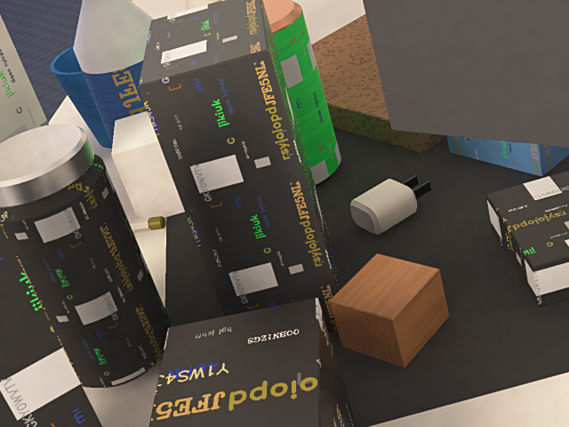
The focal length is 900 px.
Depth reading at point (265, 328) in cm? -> 38.6 cm or so.
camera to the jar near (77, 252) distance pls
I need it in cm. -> The jar near (77, 252) sits about 45.0 cm away.
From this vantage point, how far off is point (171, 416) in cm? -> Somewhere near 35.4 cm.
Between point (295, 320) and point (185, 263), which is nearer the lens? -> Going with point (295, 320).
